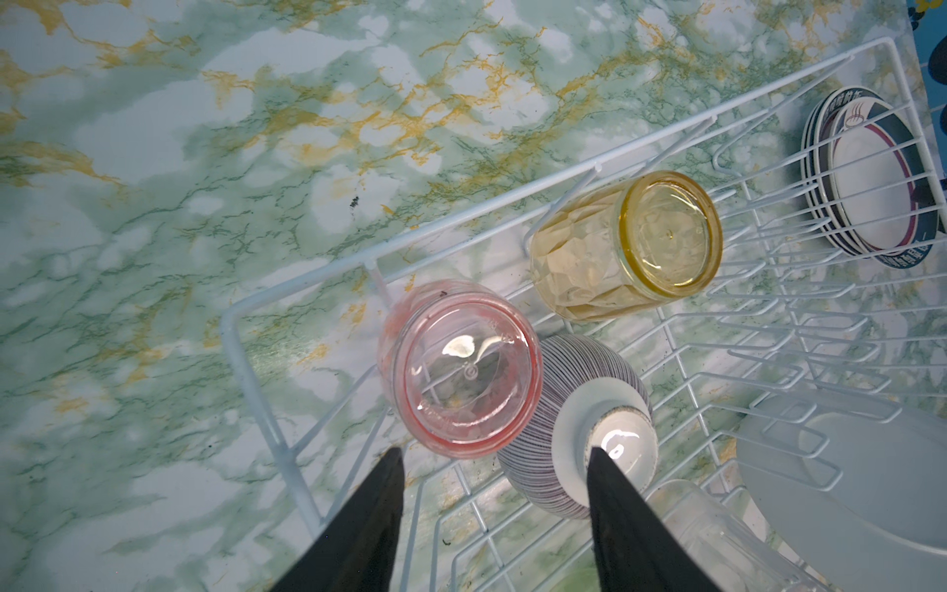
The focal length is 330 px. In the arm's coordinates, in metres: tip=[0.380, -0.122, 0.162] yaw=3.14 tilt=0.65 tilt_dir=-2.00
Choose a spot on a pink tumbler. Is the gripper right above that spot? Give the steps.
Pink tumbler: pixel (461, 369)
Going straight down, the gripper lands at: (460, 424)
Error right in the image ≈ 0.001 m
Error up in the image ≈ 0.020 m
Image right, in the arm's axes = (cos(yaw), sin(yaw)) = (cos(3.14), sin(3.14)) = (-1.000, 0.002)
Image up, in the arm's axes = (-sin(yaw), cos(yaw)) = (-0.002, -1.000)
Move = error right * image right + error up * image up = 0.001 * (-1.000, 0.002) + 0.020 * (-0.002, -1.000) = (-0.001, -0.020) m
Goal = tip + move = (0.380, -0.122) + (-0.001, -0.020) = (0.379, -0.142) m
Length of the move = sqrt((-0.001)^2 + (-0.020)^2) = 0.02002 m
Lined up (within 0.02 m)? 0.02002 >= 0.02, so no
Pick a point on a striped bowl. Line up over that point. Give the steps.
Striped bowl: pixel (573, 410)
Going straight down, the gripper lands at: (460, 424)
Error right in the image ≈ 0.076 m
Error up in the image ≈ -0.011 m (measured parallel to the ground, though from here the point appears above the landing spot)
Image right, in the arm's axes = (cos(yaw), sin(yaw)) = (cos(3.14), sin(3.14)) = (-1.000, 0.002)
Image up, in the arm's axes = (-sin(yaw), cos(yaw)) = (-0.002, -1.000)
Move = error right * image right + error up * image up = 0.076 * (-1.000, 0.002) + (-0.011) * (-0.002, -1.000) = (-0.076, 0.011) m
Goal = tip + move = (0.380, -0.122) + (-0.076, 0.011) = (0.304, -0.111) m
Length of the move = sqrt((-0.076)^2 + 0.011^2) = 0.077 m
Lined up to begin with (within 0.02 m)? 0.077 >= 0.02, so no
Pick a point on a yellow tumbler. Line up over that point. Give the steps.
Yellow tumbler: pixel (661, 240)
Going straight down, the gripper lands at: (460, 424)
Error right in the image ≈ 0.102 m
Error up in the image ≈ 0.074 m
Image right, in the arm's axes = (cos(yaw), sin(yaw)) = (cos(3.14), sin(3.14)) = (-1.000, 0.002)
Image up, in the arm's axes = (-sin(yaw), cos(yaw)) = (-0.002, -1.000)
Move = error right * image right + error up * image up = 0.102 * (-1.000, 0.002) + 0.074 * (-0.002, -1.000) = (-0.102, -0.074) m
Goal = tip + move = (0.380, -0.122) + (-0.102, -0.074) = (0.278, -0.196) m
Length of the move = sqrt((-0.102)^2 + (-0.074)^2) = 0.126 m
Lined up to begin with (within 0.02 m)? 0.126 >= 0.02, so no
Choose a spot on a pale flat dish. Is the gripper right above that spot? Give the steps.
Pale flat dish: pixel (845, 487)
Going straight down, the gripper lands at: (460, 424)
Error right in the image ≈ 0.286 m
Error up in the image ≈ -0.077 m
Image right, in the arm's axes = (cos(yaw), sin(yaw)) = (cos(3.14), sin(3.14)) = (-1.000, 0.002)
Image up, in the arm's axes = (-sin(yaw), cos(yaw)) = (-0.002, -1.000)
Move = error right * image right + error up * image up = 0.286 * (-1.000, 0.002) + (-0.077) * (-0.002, -1.000) = (-0.286, 0.078) m
Goal = tip + move = (0.380, -0.122) + (-0.286, 0.078) = (0.094, -0.044) m
Length of the move = sqrt((-0.286)^2 + 0.078^2) = 0.296 m
Lined up (within 0.02 m)? 0.296 >= 0.02, so no
